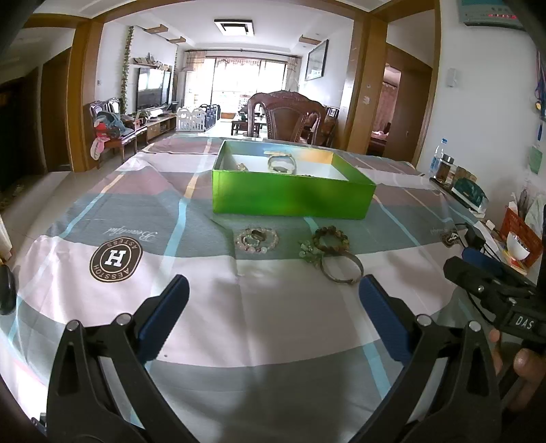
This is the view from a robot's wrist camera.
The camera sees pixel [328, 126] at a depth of 2.60 m.
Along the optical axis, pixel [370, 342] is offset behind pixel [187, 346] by 0.02 m.
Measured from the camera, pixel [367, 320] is 0.19 m away.
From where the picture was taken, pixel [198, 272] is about 0.22 m away.
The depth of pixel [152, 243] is 0.24 m.
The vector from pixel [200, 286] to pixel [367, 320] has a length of 0.18 m.
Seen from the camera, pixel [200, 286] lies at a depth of 0.20 m.
